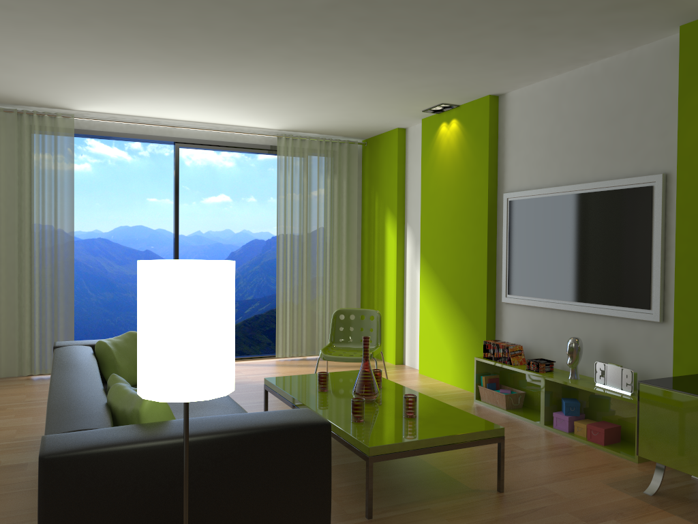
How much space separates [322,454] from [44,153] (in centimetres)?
494

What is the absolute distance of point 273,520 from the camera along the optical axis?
2.22m

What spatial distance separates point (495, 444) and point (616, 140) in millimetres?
2222

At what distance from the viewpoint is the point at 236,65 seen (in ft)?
14.7

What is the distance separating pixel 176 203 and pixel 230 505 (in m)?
4.93

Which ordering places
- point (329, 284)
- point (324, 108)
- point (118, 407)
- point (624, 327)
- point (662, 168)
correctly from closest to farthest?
point (118, 407) < point (662, 168) < point (624, 327) < point (324, 108) < point (329, 284)

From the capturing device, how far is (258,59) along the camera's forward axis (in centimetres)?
432

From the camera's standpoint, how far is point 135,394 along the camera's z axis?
7.96 feet

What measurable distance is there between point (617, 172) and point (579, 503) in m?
2.24

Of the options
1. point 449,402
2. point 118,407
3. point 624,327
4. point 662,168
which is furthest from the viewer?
point 449,402

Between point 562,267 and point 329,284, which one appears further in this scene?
point 329,284

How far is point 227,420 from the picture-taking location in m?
2.27

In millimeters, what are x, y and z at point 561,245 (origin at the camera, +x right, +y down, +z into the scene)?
(1607, -126, 4576)

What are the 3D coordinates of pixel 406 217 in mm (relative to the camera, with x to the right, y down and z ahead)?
(640, -489, 6722)

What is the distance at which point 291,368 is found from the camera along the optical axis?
6517 mm

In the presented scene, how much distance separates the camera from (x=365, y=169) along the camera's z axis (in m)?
7.43

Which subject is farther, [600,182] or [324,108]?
[324,108]

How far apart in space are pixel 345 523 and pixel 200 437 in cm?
107

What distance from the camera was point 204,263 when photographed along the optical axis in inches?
67.4

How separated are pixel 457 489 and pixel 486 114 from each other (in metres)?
3.29

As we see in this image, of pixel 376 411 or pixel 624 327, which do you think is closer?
pixel 376 411

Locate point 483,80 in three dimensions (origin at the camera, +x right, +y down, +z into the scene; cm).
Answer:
(107, -144, 482)

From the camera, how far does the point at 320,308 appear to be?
283 inches
